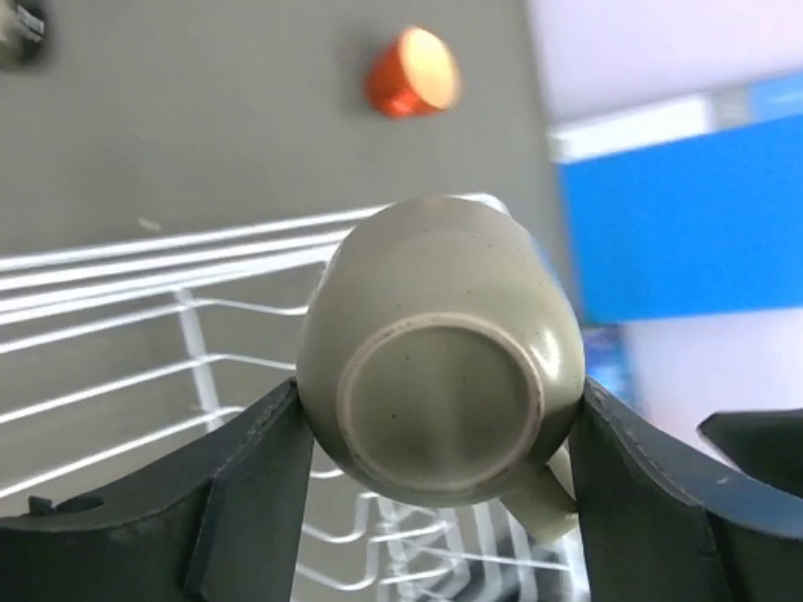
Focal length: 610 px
the cup @ <440, 350> range from camera (centimetres): 11.2
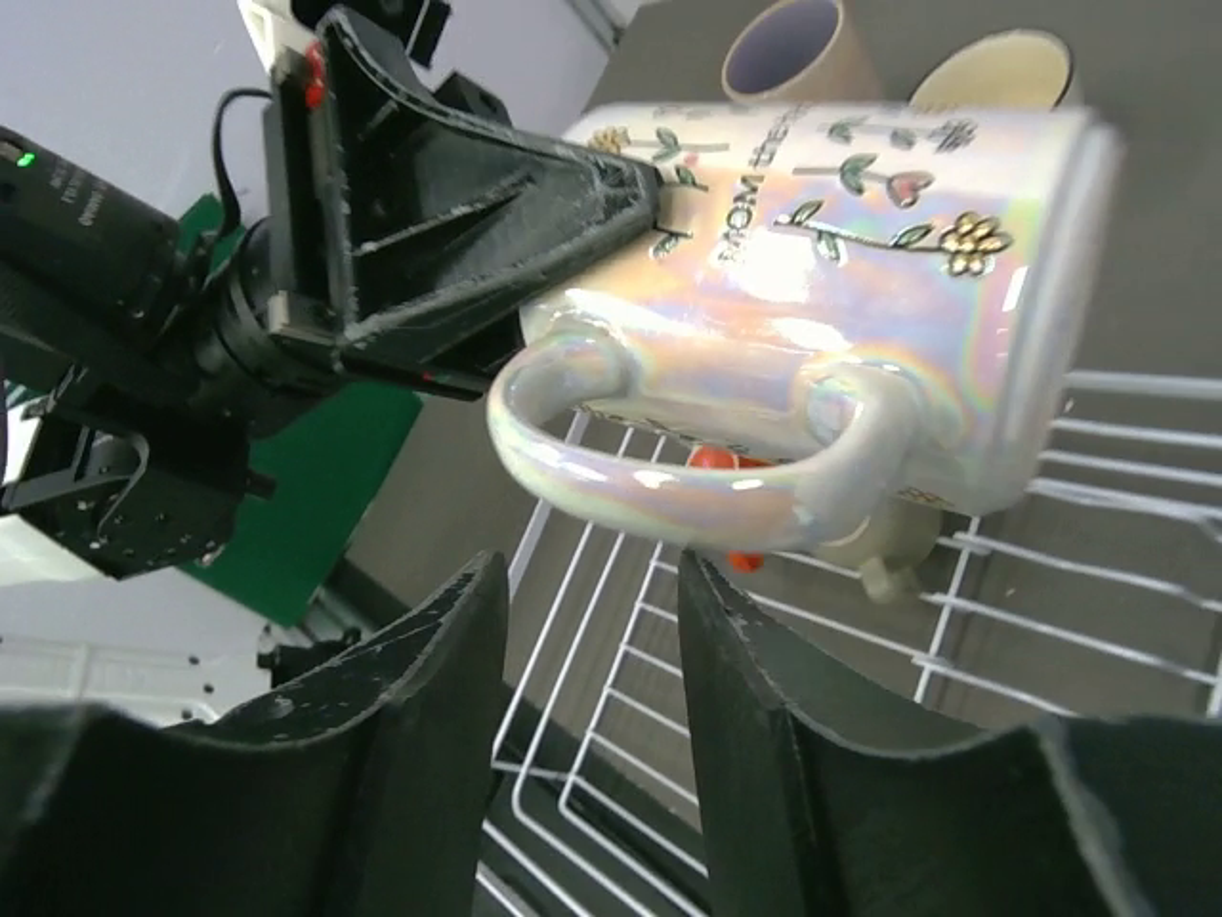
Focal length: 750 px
the handle range from camera (centimetres): 12.0
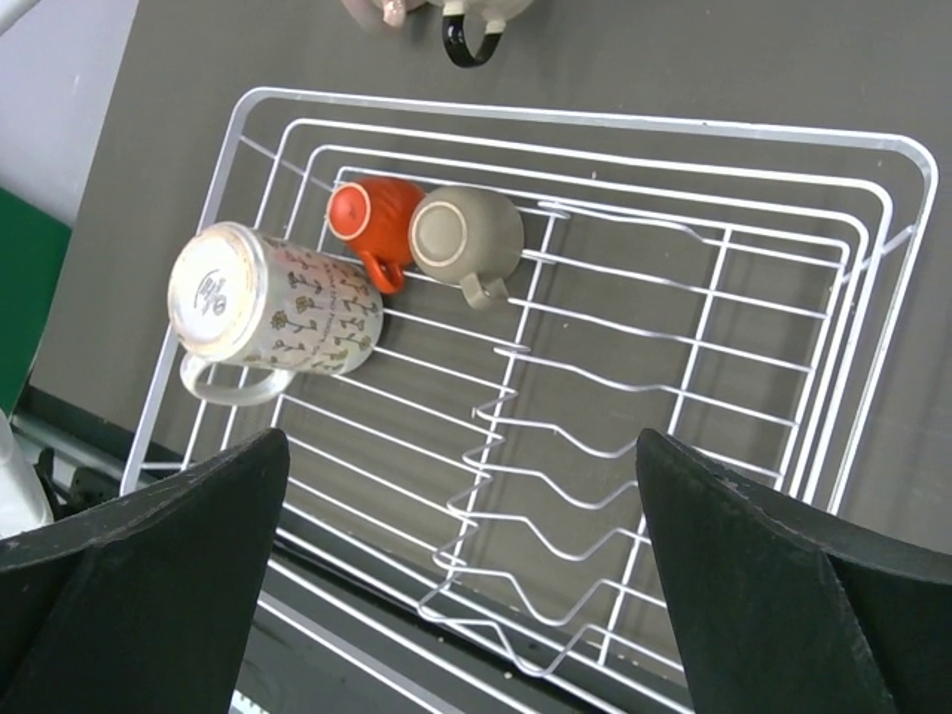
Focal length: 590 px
the red-orange cup range from camera (centimetres): 38.0
